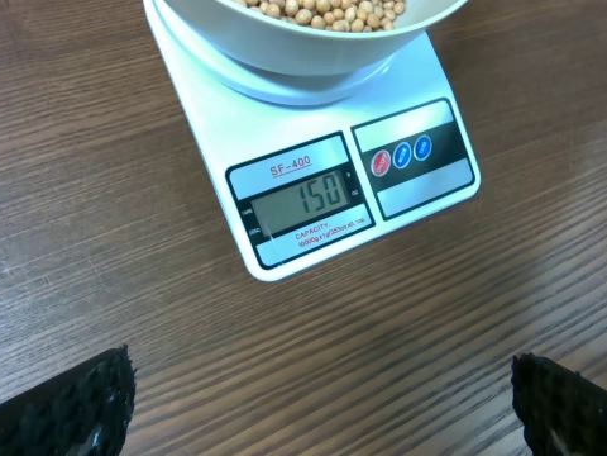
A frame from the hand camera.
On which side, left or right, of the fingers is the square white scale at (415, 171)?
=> right
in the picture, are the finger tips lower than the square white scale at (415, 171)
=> yes
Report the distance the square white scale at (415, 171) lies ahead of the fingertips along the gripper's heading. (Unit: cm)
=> about 15.8 centimeters
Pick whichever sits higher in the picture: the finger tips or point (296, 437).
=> the finger tips
